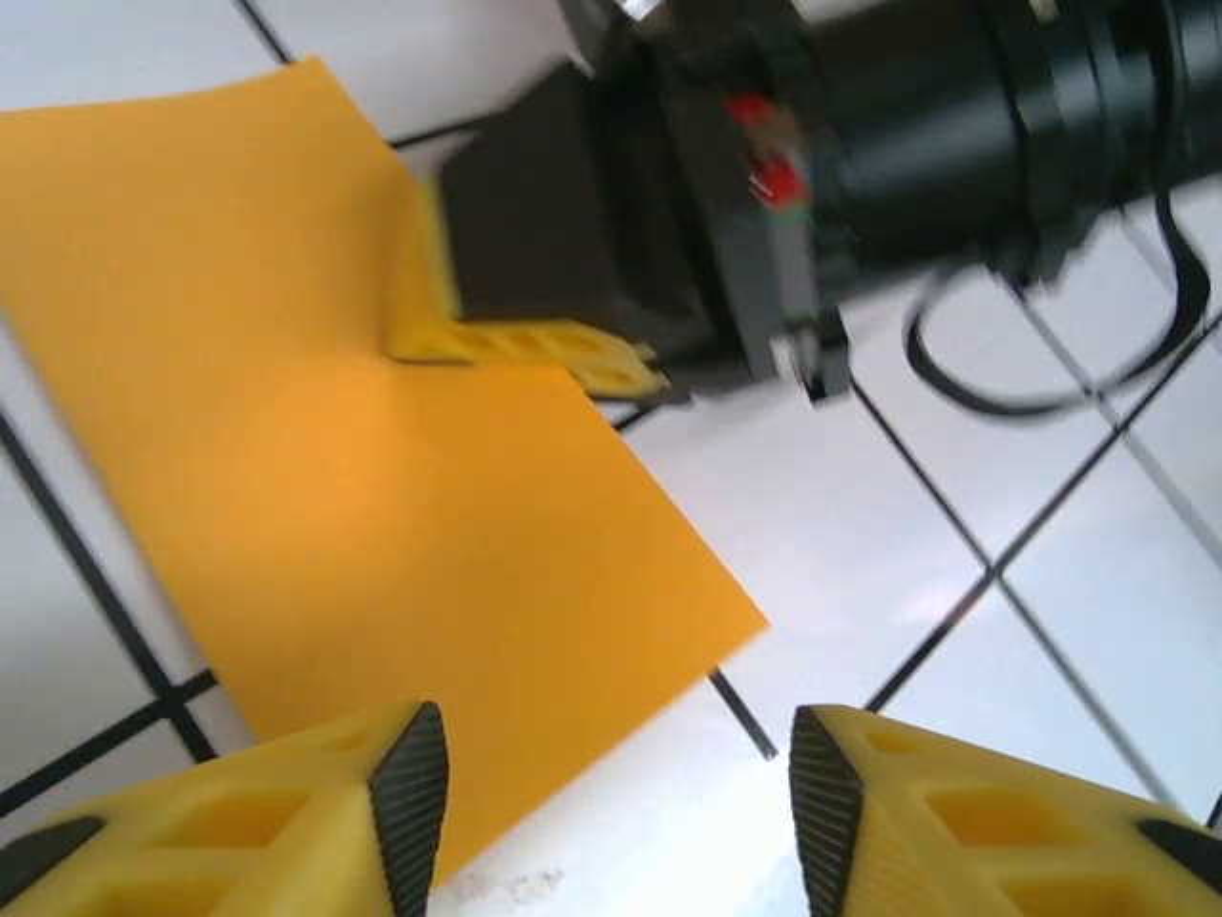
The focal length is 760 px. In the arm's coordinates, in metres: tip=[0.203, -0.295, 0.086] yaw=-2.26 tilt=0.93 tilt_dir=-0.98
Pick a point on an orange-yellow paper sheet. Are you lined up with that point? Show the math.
Orange-yellow paper sheet: pixel (371, 533)
Going straight down, the gripper lands at: (498, 758)
Error right in the image ≈ -0.029 m
Error up in the image ≈ 0.045 m
Image right, in the arm's axes = (cos(yaw), sin(yaw)) = (cos(-2.26), sin(-2.26)) = (-0.636, -0.772)
Image up, in the arm's axes = (-sin(yaw), cos(yaw)) = (0.772, -0.636)
Move = error right × image right + error up × image up = -0.029 × (-0.636, -0.772) + 0.045 × (0.772, -0.636) = (0.053, -0.006) m
New position = tip + move = (0.203, -0.295) + (0.053, -0.006) = (0.256, -0.301) m
Distance to move = √(0.053² + (-0.006)²) = 0.053 m
Lined up (within 0.02 m)? 0.053 ≥ 0.02, so no
